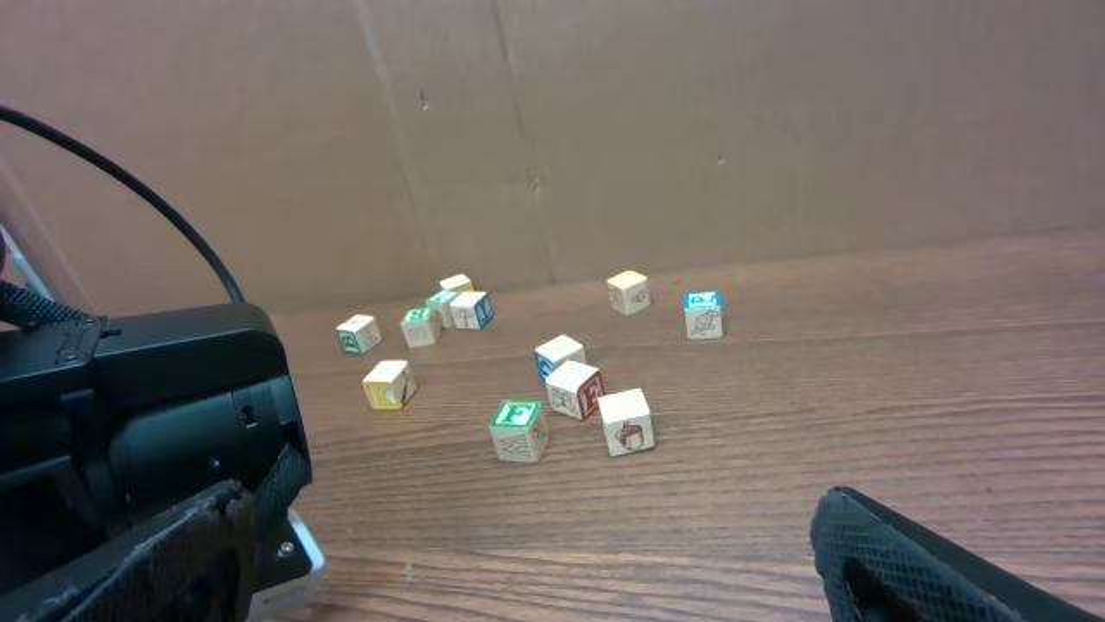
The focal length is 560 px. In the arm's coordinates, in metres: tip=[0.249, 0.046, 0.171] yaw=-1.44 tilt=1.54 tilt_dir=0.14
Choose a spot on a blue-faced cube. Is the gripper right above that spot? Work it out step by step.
Blue-faced cube: at (700, 301)
Spot straight below the gripper: below the picture
Offset right in the picture: about 0.099 m
Offset up in the picture: about 0.362 m
Picture right, in the arm's axes = (cos(yaw), sin(yaw)) = (cos(-1.44), sin(-1.44)) = (0.130, -0.991)
Picture up, in the arm's axes = (-sin(yaw), cos(yaw)) = (0.991, 0.130)
Move = offset right * picture right + offset up * picture up = 0.099 * (0.130, -0.991) + 0.362 * (0.991, 0.130) = (0.372, -0.051) m
Goal = tip + move = (0.249, 0.046) + (0.372, -0.051) = (0.621, -0.005) m
Distance to move = sqrt(0.372^2 + (-0.051)^2) = 0.375 m
Lined up (within 0.02 m)? 0.375 >= 0.02, so no
